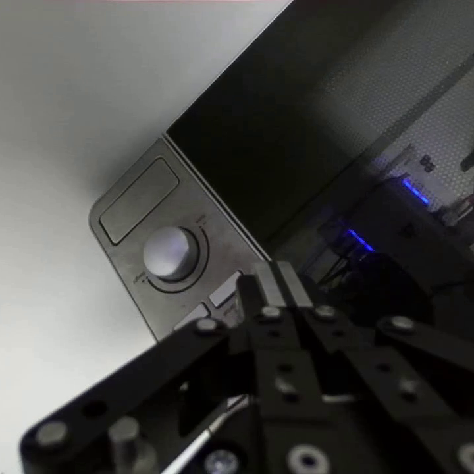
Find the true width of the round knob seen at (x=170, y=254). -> Roughly 33 millimetres
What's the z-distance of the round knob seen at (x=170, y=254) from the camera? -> Roughly 251 millimetres
